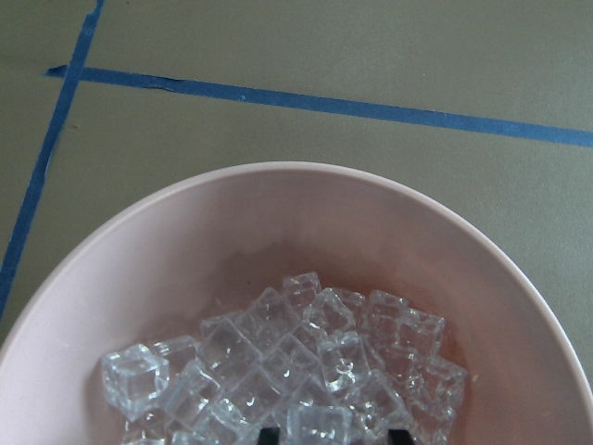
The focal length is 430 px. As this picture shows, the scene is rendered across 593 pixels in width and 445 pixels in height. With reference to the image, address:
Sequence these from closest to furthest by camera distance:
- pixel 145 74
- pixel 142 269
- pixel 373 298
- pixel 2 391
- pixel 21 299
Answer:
pixel 2 391
pixel 142 269
pixel 373 298
pixel 21 299
pixel 145 74

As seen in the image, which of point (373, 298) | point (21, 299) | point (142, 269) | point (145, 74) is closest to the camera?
point (142, 269)

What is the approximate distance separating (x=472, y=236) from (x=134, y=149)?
205 millimetres

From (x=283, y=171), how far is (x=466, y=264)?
0.08 m

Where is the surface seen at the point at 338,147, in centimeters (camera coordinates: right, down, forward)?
(2.5, -4.5, 26.4)

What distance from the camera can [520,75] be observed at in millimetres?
274

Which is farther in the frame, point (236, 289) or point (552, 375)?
point (236, 289)

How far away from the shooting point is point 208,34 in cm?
28.5

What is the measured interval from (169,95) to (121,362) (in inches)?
6.55

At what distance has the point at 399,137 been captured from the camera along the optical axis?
265 mm

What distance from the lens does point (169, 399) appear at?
18.6cm

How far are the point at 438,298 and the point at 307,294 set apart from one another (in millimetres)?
61

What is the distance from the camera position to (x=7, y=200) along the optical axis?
259 mm

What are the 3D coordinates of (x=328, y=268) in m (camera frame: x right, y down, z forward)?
(0.015, 0.024, 0.213)

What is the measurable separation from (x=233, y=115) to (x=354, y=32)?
9.8 cm

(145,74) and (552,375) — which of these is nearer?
(552,375)

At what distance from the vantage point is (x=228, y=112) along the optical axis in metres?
0.27

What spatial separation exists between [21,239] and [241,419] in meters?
0.17

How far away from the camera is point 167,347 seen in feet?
0.66

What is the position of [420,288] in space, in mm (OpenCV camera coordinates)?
(55, 31, 193)

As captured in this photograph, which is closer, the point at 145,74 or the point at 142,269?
the point at 142,269

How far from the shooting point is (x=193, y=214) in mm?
169

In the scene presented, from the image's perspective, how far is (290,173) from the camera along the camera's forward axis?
0.526 feet
